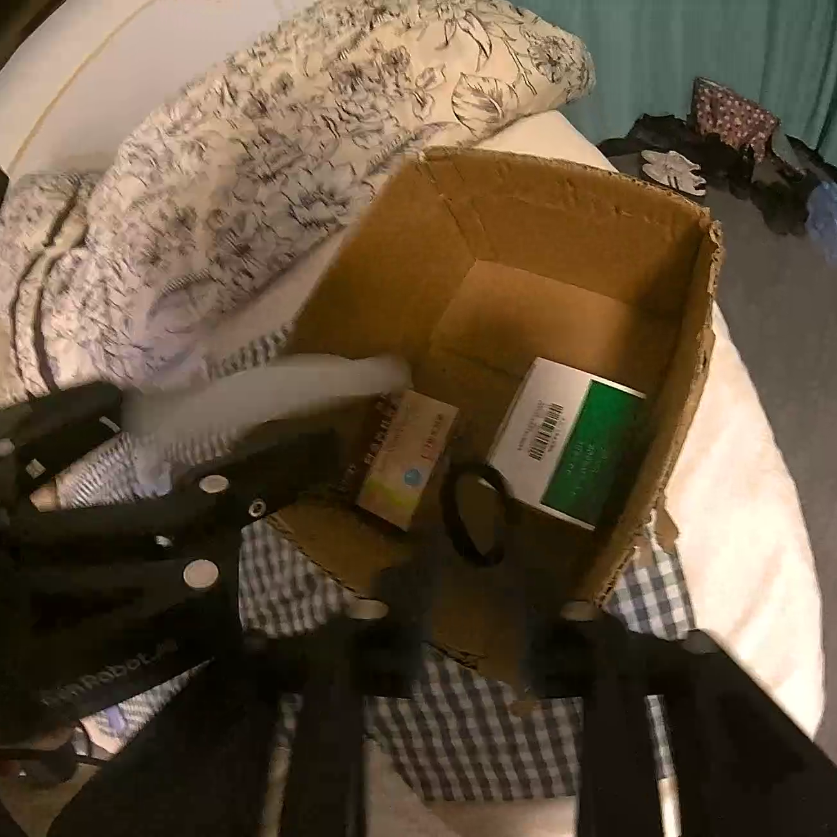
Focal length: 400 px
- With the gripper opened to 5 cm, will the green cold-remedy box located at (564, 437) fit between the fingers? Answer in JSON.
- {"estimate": false}
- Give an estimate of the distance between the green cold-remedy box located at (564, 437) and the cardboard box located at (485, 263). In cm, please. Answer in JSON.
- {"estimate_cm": 20.6}
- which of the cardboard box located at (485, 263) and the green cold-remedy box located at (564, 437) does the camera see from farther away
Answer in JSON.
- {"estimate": "cardboard box"}
